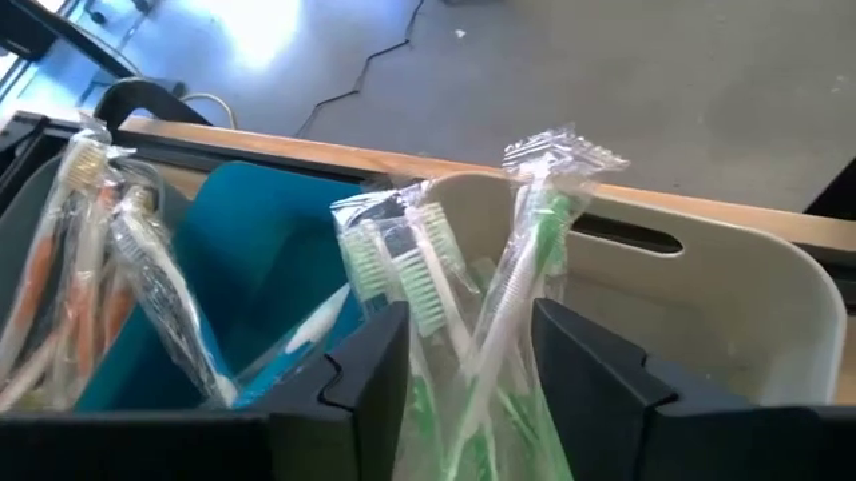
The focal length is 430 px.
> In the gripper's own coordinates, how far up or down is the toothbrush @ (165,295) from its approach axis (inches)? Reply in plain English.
It's 2.0 in down in the gripper's frame.
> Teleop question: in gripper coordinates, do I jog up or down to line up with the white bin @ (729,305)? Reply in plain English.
Go down.
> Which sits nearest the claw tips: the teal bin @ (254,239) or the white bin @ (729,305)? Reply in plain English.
The white bin is closer.
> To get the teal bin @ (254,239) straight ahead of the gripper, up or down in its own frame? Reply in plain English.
It's down in the gripper's frame.
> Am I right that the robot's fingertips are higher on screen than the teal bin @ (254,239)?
No.
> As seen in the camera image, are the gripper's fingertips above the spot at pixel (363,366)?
Yes.
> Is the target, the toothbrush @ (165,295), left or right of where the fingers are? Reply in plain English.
Left, judging by the image.
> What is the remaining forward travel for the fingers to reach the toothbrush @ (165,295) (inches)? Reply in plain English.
4.0 in ahead.
